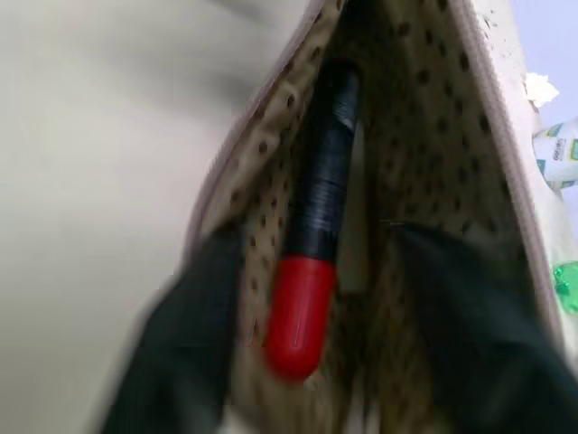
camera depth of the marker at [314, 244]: 14 cm
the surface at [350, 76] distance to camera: 15 cm
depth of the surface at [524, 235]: 8 cm
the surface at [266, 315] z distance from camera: 13 cm
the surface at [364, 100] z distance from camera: 15 cm
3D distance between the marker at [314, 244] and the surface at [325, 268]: 1 cm
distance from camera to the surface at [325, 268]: 14 cm
